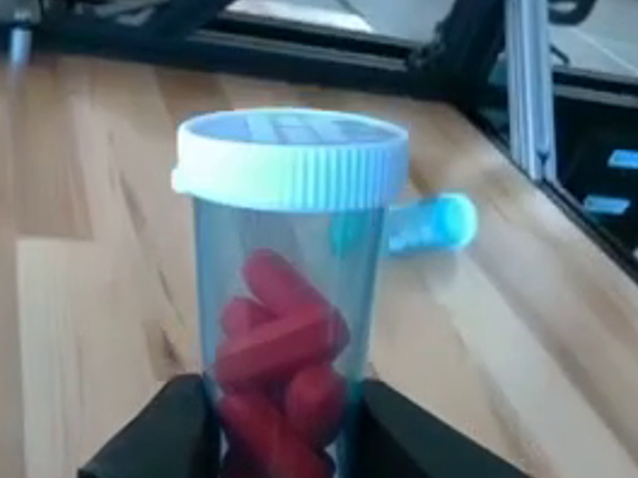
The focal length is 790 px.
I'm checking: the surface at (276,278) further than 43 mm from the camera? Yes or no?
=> Yes.
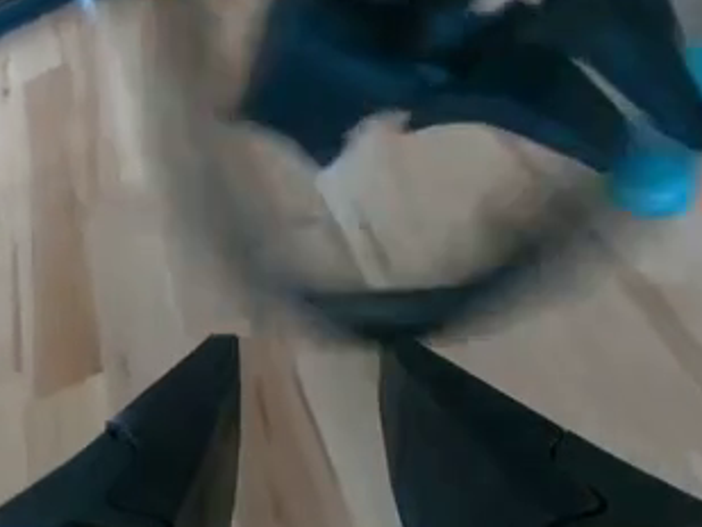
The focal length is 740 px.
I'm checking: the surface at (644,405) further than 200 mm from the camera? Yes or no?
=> Yes.
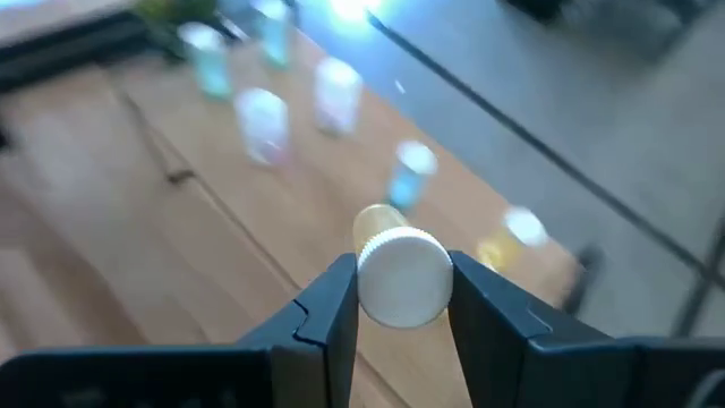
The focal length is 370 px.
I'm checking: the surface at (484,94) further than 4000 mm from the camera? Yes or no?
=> No.
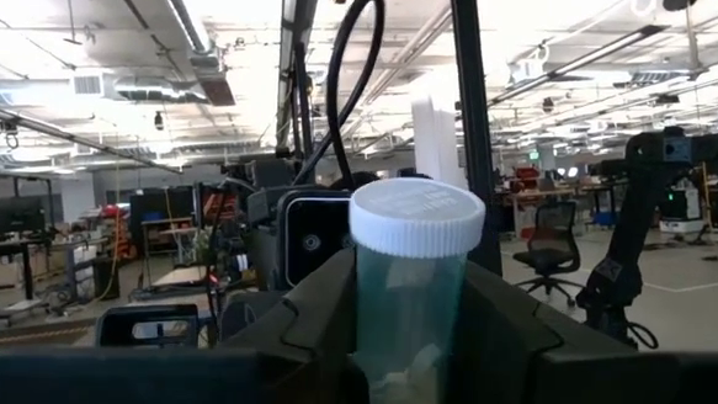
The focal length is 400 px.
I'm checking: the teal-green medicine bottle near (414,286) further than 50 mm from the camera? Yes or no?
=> Yes.
